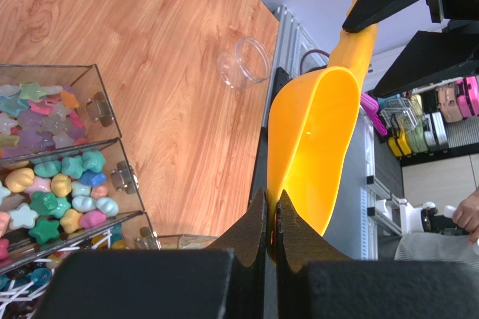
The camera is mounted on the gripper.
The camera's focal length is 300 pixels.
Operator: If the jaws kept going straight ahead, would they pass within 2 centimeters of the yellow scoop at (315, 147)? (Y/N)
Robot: N
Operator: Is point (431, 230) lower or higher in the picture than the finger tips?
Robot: In the picture, point (431, 230) appears lower than the finger tips.
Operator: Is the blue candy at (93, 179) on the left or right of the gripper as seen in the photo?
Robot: With respect to the fingers, the blue candy at (93, 179) is located on the left.
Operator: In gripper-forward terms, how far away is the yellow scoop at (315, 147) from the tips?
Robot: The remaining forward travel before the fingers are even with the yellow scoop at (315, 147) is 5.1 centimeters.
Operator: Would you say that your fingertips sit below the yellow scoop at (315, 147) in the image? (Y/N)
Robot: Y.
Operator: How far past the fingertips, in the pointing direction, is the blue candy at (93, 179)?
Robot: The axial distance from the jaws to the blue candy at (93, 179) is 9.6 centimeters.
